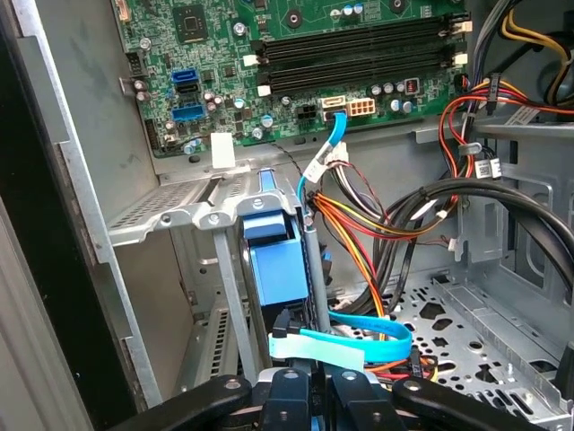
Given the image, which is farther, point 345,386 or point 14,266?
point 14,266

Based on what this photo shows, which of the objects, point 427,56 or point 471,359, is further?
point 427,56

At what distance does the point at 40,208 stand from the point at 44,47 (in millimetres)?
52

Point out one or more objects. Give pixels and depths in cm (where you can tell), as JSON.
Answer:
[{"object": "disk", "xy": [276, 270], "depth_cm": 14.9}, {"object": "flat blue cable", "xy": [393, 348]}]

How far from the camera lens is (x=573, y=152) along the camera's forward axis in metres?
0.191

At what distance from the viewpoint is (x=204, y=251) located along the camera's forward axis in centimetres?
30.9

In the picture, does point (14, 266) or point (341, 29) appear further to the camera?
point (14, 266)

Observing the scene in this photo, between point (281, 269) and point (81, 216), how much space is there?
0.256ft

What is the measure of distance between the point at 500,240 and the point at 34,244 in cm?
28.7

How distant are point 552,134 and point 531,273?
112 mm

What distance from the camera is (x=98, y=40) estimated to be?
0.213 metres

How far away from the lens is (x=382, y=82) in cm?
26.6

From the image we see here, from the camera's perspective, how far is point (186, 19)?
0.247 m

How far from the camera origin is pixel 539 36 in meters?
0.222

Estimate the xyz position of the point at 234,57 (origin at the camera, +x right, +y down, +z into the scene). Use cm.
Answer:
(-3.8, -11.7, 25.5)

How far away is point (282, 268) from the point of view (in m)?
0.149

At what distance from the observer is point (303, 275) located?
0.495 feet

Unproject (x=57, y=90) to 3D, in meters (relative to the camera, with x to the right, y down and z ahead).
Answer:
(-0.075, -0.042, 0.115)
